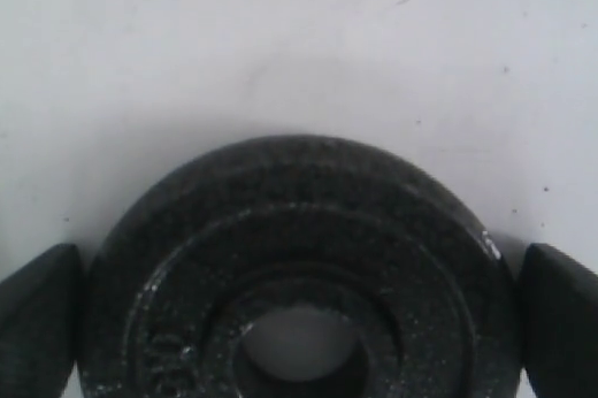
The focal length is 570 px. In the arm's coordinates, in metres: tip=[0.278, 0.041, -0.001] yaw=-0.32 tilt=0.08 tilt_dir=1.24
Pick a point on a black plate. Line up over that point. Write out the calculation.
Black plate: at (298, 228)
Going straight down, the gripper lands at: (303, 281)
Offset right in the picture: about -0.002 m
Offset up in the picture: about 0.018 m
Picture right, in the arm's axes = (cos(yaw), sin(yaw)) = (cos(-0.32), sin(-0.32)) = (0.949, -0.315)
Picture up, in the arm's axes = (-sin(yaw), cos(yaw)) = (0.315, 0.949)
Move = offset right * picture right + offset up * picture up = -0.002 * (0.949, -0.315) + 0.018 * (0.315, 0.949) = (0.004, 0.018) m
New position = tip + move = (0.278, 0.041) + (0.004, 0.018) = (0.282, 0.059) m
Length of the move = sqrt(0.004^2 + 0.018^2) = 0.018 m
Lined up before moving (within 0.02 m)? 0.018 < 0.02, so yes
